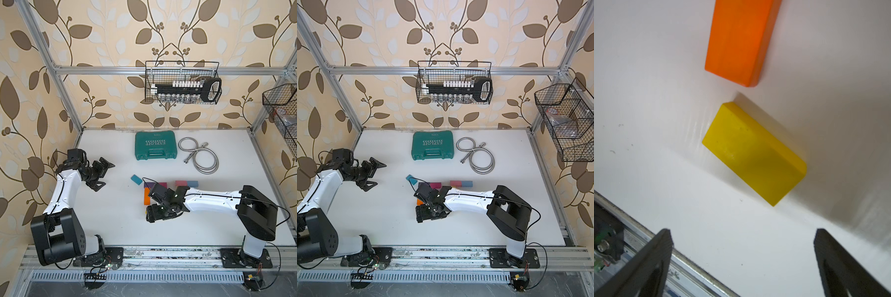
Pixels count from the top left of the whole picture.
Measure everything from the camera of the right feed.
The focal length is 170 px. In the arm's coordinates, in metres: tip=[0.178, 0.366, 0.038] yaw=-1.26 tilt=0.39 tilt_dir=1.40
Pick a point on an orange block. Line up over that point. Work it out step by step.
Orange block: pixel (738, 41)
Spot straight below the gripper: (754, 209)
Gap right in the image ≈ -0.009 m
Gap up in the image ≈ 0.100 m
Image right, in the arm's axes = (cos(yaw), sin(yaw)) = (cos(-1.26), sin(-1.26)) = (0.306, -0.952)
Image up, in the arm's axes = (-sin(yaw), cos(yaw)) = (0.952, 0.306)
Move = gap right · image right + gap up · image up = -0.009 · (0.306, -0.952) + 0.100 · (0.952, 0.306) = (0.092, 0.039) m
Target = tip + move = (0.178, 0.366) + (0.092, 0.039) = (0.270, 0.405) m
Length of the move = √(0.092² + 0.039²) = 0.100 m
Lined up before the move (within 0.02 m)? 0.100 ≥ 0.02, so no
